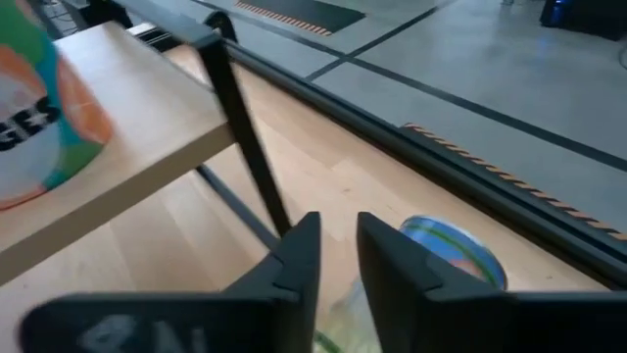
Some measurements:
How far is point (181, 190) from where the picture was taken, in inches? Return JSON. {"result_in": 12.4}
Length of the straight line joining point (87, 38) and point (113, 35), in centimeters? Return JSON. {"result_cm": 1.9}
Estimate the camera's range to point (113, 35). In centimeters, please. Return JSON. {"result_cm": 21.8}
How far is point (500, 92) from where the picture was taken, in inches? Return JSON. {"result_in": 68.0}
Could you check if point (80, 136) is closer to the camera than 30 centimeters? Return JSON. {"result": true}
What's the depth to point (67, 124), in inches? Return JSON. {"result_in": 4.5}
